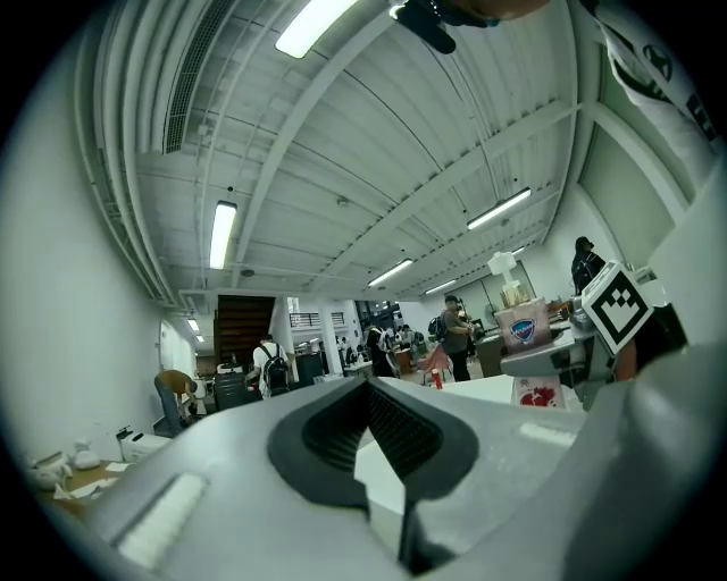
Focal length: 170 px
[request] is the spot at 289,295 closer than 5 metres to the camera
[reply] yes
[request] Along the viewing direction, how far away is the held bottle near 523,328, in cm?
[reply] about 17.3 centimetres
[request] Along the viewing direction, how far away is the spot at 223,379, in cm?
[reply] about 208.6 centimetres
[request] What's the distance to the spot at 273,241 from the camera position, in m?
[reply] about 2.181 metres
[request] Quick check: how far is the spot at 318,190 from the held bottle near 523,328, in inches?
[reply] about 77.9 inches
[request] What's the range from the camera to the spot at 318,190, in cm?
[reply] about 164.0 centimetres
